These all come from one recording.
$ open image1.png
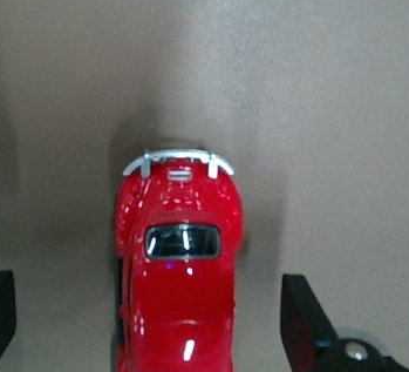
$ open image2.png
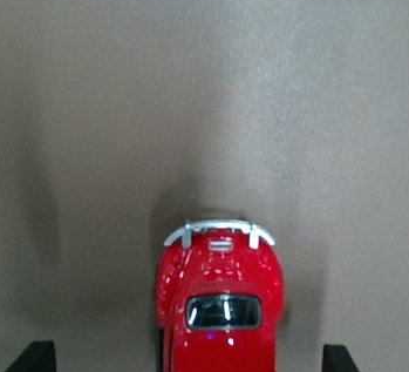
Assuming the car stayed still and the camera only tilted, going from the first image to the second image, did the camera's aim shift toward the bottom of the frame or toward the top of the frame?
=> toward the top of the frame
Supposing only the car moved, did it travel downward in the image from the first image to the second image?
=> yes
